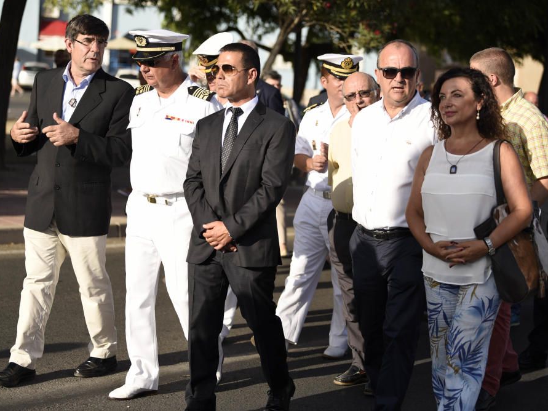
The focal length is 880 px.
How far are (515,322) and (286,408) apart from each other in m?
3.08

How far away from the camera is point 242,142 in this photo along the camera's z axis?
180 inches

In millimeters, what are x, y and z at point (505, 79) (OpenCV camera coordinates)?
(1384, -754, 5286)

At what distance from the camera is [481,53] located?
17.5ft

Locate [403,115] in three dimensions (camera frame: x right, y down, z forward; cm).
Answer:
(70, -48, 478)

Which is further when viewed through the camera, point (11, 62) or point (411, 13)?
point (411, 13)

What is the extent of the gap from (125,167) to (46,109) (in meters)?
11.2

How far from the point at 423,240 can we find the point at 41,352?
248cm

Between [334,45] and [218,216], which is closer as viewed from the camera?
[218,216]

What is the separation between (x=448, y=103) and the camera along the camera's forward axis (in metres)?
4.25

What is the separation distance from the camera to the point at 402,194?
4702 millimetres

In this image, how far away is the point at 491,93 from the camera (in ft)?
14.0

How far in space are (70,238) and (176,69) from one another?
120cm

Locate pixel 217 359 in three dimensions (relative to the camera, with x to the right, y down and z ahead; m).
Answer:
(-0.30, 0.83, 4.73)

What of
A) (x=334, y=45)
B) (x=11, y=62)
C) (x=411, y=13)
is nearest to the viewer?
(x=11, y=62)

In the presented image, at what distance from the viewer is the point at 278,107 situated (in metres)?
8.15

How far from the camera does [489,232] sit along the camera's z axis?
13.5ft

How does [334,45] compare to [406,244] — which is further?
[334,45]

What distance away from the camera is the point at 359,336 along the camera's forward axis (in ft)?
18.1

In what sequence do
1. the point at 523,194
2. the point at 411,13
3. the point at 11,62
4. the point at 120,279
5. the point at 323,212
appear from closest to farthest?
the point at 523,194
the point at 323,212
the point at 120,279
the point at 11,62
the point at 411,13

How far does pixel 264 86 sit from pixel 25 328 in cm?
381

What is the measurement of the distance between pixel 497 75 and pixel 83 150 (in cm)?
247

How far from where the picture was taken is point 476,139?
4221 millimetres
